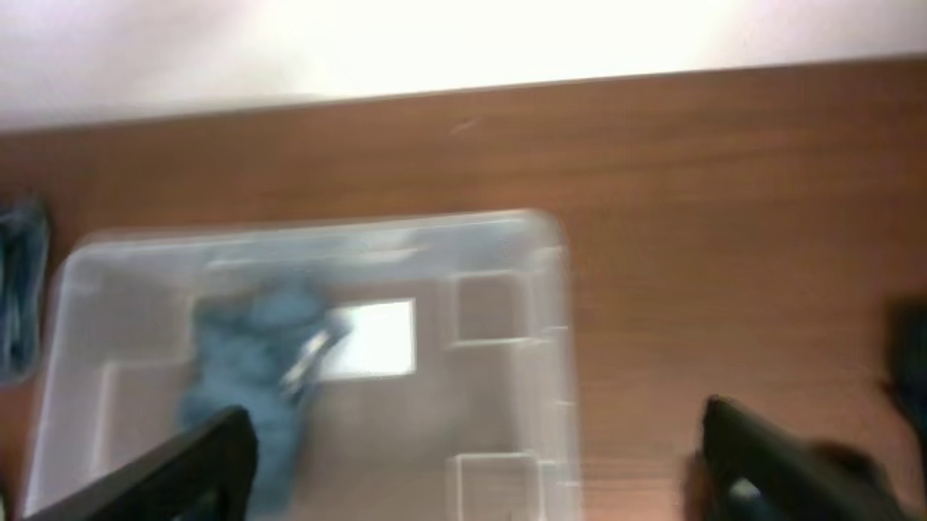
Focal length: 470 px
Question: Does the end effector need a leftward or rightward shift to align with the container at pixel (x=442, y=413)? Return JSON.
Answer: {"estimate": "left"}

Question: What's the forward offset of the container from the fingertips along the tool axis? [millimetres] Roughly is fine. Return JSON.
Answer: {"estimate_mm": 276}

